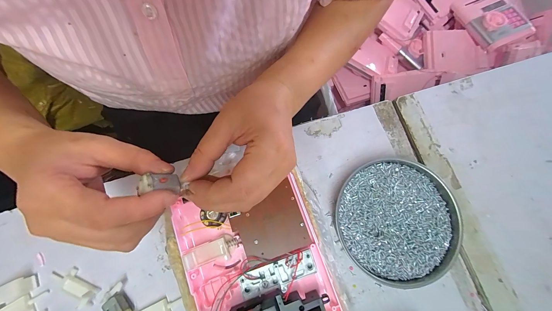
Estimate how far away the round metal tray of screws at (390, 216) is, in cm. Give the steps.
Endpoints: (397, 158), (398, 288)
Actual size ~ 15.0 cm
Size in pixels = sqrt((398 - 397)**2 + (288 - 158)**2) = 130 px
Focal length ~ 230 px
Distance from the camera = focal length * actual size / size in pixels = 230 * 15.0 / 130 = 26.5 cm
